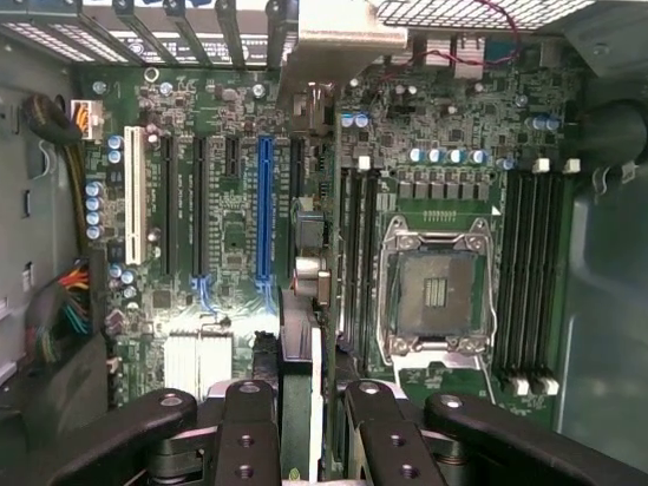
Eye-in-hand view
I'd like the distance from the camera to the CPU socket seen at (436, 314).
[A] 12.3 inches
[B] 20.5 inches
[A] 12.3 inches
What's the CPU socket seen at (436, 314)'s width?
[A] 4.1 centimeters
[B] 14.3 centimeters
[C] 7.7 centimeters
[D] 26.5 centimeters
[C] 7.7 centimeters
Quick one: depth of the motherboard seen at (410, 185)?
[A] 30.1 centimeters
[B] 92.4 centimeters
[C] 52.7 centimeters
[A] 30.1 centimeters
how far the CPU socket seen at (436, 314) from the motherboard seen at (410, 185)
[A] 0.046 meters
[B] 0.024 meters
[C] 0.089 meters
[C] 0.089 meters
